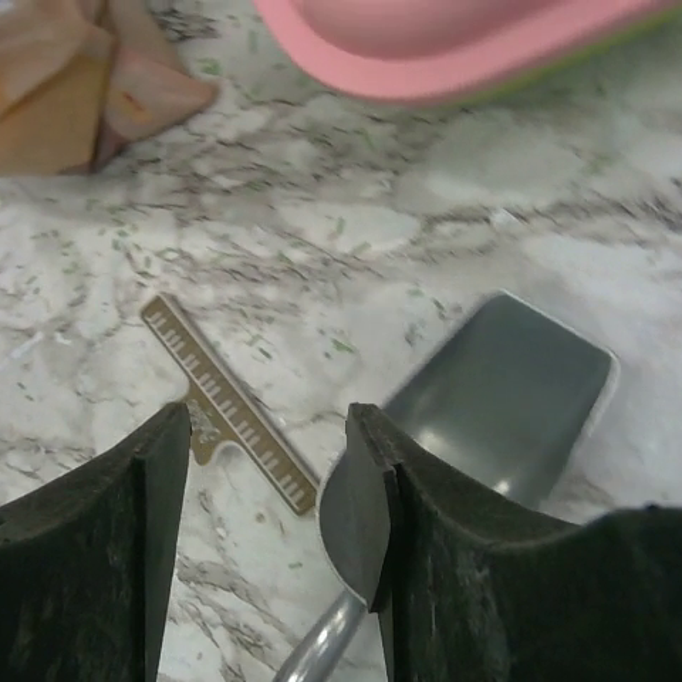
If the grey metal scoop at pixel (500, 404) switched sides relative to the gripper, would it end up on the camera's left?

yes

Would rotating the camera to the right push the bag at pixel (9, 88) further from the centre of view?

yes

